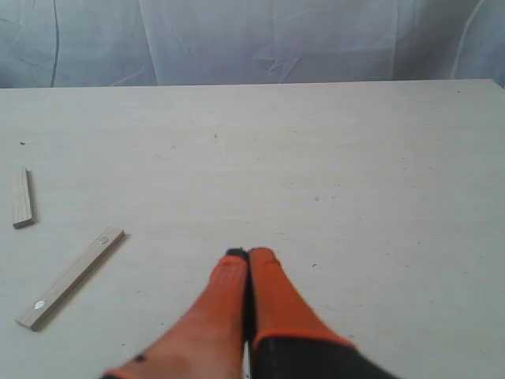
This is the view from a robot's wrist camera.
The straight-line distance between the gripper tips and the holed stick at pixel (69, 278) is 0.273 m.
